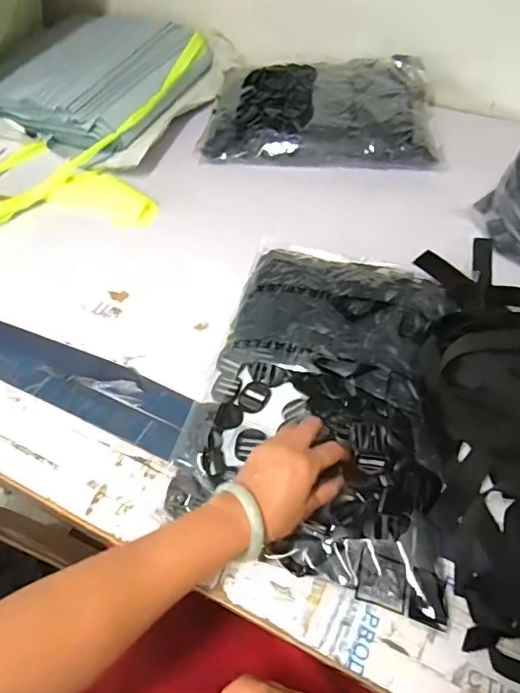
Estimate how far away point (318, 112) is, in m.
0.772
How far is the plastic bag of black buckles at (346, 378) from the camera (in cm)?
52.0
